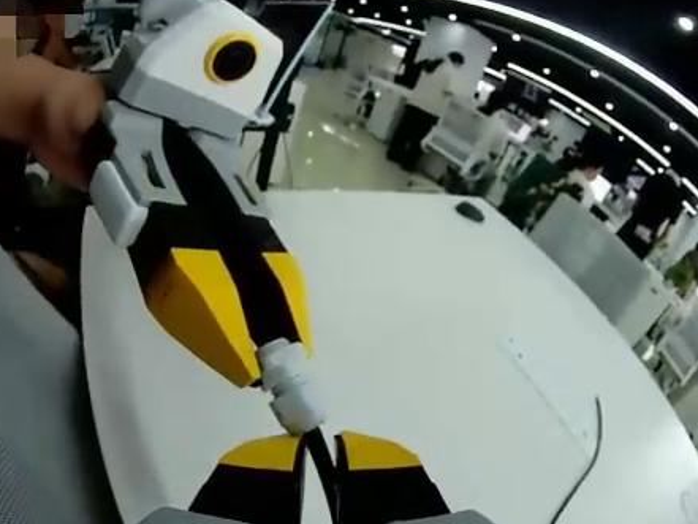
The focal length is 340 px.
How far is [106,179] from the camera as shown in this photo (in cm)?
9.6

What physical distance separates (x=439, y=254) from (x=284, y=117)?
43.9cm

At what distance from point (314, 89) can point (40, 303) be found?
5.406 meters

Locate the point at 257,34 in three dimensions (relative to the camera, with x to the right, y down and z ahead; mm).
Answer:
(-38, -104, 122)

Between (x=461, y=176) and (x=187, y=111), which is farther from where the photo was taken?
(x=461, y=176)

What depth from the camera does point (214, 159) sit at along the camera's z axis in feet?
0.470

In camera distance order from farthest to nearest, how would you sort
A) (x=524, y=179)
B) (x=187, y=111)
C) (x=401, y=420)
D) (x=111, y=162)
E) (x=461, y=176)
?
(x=461, y=176) > (x=524, y=179) > (x=401, y=420) > (x=187, y=111) > (x=111, y=162)

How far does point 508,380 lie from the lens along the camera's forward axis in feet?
1.515

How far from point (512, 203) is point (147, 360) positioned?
8.420 ft

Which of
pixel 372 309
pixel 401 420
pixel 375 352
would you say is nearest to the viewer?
pixel 401 420

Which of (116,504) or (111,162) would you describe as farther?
(116,504)

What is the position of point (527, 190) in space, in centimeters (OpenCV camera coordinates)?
(135.7, -53.4, 223.0)

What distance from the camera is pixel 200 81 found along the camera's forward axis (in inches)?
4.85

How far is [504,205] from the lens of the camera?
7.827 feet

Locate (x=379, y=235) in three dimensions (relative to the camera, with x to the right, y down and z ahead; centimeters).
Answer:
(5.9, -5.3, 65.5)

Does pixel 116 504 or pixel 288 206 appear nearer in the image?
pixel 116 504

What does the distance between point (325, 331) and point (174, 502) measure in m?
0.268

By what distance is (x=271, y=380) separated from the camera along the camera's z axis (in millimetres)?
102

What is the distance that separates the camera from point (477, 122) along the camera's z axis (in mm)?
2529

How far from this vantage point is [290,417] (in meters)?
0.100

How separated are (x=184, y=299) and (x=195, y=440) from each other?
0.227 m

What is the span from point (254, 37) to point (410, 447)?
0.380 metres

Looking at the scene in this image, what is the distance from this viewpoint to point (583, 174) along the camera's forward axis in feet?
6.840
